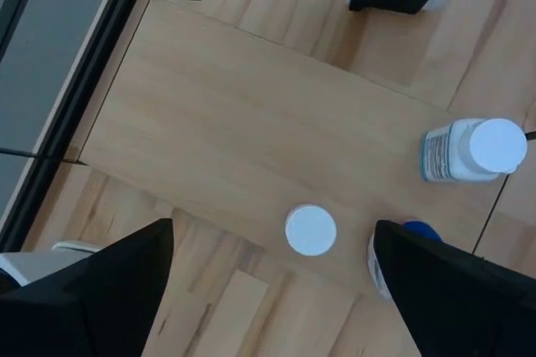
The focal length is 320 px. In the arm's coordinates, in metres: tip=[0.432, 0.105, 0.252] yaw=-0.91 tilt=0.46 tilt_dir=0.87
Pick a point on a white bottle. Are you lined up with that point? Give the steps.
White bottle: at (474, 149)
Spot straight below the gripper: (284, 225)
Offset right in the picture: about 0.137 m
Offset up in the picture: about 0.053 m
Picture right, in the arm's axes = (cos(yaw), sin(yaw)) = (cos(-0.91), sin(-0.91)) = (0.614, -0.790)
Picture up, in the arm's axes = (-sin(yaw), cos(yaw)) = (0.790, 0.614)
Move = offset right * picture right + offset up * picture up = 0.137 * (0.614, -0.790) + 0.053 * (0.790, 0.614) = (0.126, -0.076) m
Goal = tip + move = (0.432, 0.105) + (0.126, -0.076) = (0.558, 0.029) m
Distance to move = sqrt(0.126^2 + (-0.076)^2) = 0.147 m
Lined up (within 0.02 m)? 0.147 >= 0.02, so no
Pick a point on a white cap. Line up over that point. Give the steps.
White cap: at (310, 227)
Spot straight below the gripper: (284, 225)
Offset right in the picture: about 0.020 m
Offset up in the picture: about -0.003 m
Picture right, in the arm's axes = (cos(yaw), sin(yaw)) = (cos(-0.91), sin(-0.91)) = (0.614, -0.790)
Picture up, in the arm's axes = (-sin(yaw), cos(yaw)) = (0.790, 0.614)
Move = offset right * picture right + offset up * picture up = 0.020 * (0.614, -0.790) + (-0.003) * (0.790, 0.614) = (0.010, -0.018) m
Goal = tip + move = (0.432, 0.105) + (0.010, -0.018) = (0.442, 0.087) m
Distance to move = sqrt(0.010^2 + (-0.018)^2) = 0.021 m
Lined up before moving (within 0.02 m)? 0.021 >= 0.02, so no
